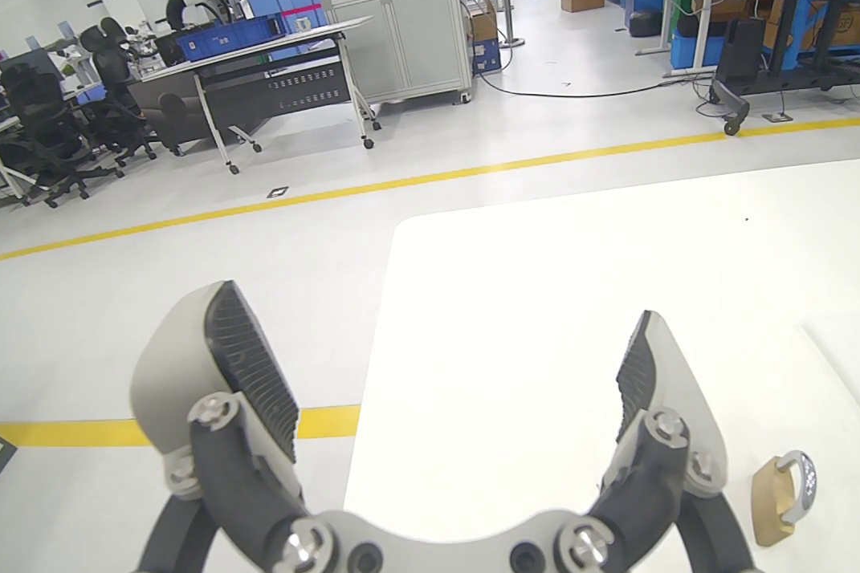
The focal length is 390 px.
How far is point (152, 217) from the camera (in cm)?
232.3
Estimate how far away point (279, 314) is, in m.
1.467
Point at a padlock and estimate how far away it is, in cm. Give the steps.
Position in the image: (780, 498)
Edge pixels: (783, 456), (783, 539)
Apparent span = 539 - 456 = 83 px
Real span: about 4.6 cm
Depth = focal length * real span / apparent span = 390 * 4.6 / 83 = 21.6 cm
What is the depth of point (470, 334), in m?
0.365
